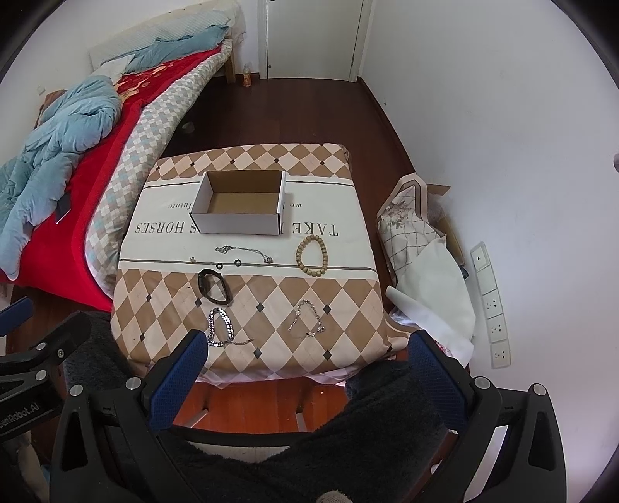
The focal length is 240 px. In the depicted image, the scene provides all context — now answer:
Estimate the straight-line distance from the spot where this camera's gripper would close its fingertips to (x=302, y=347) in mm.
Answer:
285

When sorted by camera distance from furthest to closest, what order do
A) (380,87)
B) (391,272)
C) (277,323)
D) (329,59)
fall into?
1. (329,59)
2. (380,87)
3. (391,272)
4. (277,323)

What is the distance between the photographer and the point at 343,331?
16.14 inches

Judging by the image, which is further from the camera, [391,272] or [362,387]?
[391,272]

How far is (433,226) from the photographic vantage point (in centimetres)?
85.8

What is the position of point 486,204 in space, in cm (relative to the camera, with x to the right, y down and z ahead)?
(63.1, -20.9, 65.3)

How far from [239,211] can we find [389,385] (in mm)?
458

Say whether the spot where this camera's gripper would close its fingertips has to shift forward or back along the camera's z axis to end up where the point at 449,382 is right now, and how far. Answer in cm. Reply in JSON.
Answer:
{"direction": "back", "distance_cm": 6.2}

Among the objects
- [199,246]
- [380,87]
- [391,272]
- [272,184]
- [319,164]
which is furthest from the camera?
[380,87]

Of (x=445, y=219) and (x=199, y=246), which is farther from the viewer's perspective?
(x=445, y=219)

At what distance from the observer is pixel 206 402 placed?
0.69 meters

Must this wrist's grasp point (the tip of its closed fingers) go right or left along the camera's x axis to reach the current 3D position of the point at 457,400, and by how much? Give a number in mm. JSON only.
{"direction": "right", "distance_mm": 50}

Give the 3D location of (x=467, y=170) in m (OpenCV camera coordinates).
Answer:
(0.621, -0.364, 0.728)

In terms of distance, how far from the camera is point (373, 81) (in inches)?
58.73

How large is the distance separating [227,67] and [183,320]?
7.319 feet

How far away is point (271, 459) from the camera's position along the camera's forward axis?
0.28 metres

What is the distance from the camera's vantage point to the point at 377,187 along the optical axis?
1.18 m

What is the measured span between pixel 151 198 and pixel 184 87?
775 mm

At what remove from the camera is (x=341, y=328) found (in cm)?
41.2

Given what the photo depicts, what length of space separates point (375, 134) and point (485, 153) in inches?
37.16

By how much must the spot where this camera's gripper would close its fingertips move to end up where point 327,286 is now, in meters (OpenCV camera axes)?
(0.035, 0.006, 0.316)

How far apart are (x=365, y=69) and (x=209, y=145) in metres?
1.57

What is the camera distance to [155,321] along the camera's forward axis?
386 millimetres

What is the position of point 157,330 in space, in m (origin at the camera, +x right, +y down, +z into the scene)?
(-0.288, 0.128, 0.379)

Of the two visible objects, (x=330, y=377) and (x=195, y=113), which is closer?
(x=330, y=377)

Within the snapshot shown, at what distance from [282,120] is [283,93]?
480 millimetres

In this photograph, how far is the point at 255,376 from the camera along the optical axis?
38.6cm
